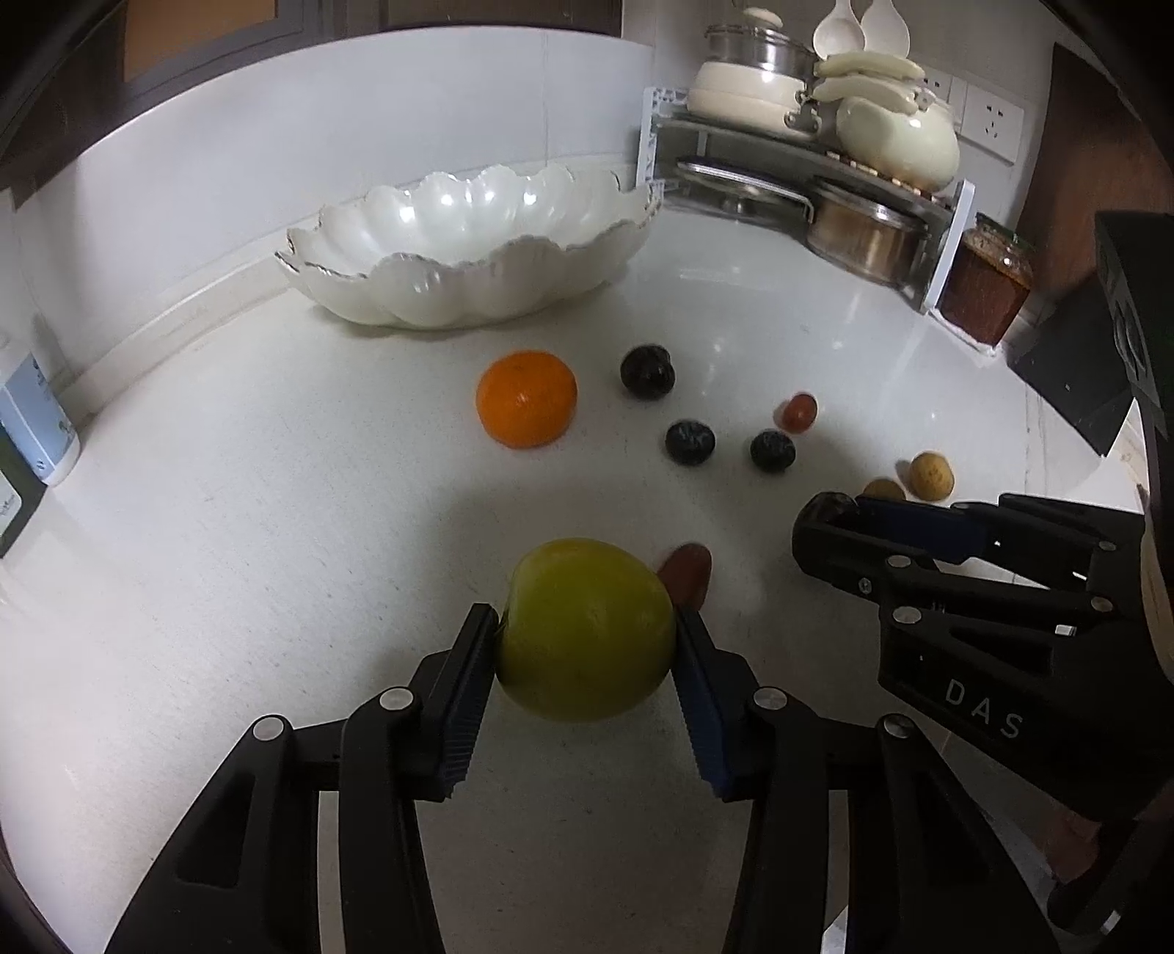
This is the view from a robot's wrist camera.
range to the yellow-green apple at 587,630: 3.7 inches
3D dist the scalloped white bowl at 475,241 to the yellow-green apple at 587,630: 15.2 inches
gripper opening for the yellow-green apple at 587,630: 1.6 inches
